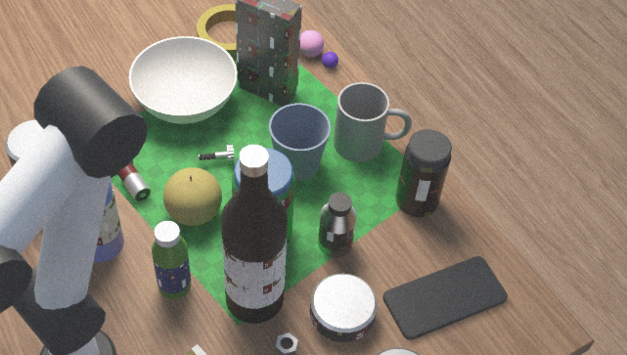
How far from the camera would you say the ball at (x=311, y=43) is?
1.41 m
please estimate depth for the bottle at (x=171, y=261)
1.10 m
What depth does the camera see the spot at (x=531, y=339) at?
1.16 m
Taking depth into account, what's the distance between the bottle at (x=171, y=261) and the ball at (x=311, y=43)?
0.47 m
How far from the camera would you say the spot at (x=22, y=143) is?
1.17 m
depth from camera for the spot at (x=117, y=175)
1.29 m
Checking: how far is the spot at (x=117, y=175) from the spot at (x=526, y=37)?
1.42 m
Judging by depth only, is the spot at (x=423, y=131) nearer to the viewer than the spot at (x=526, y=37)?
yes
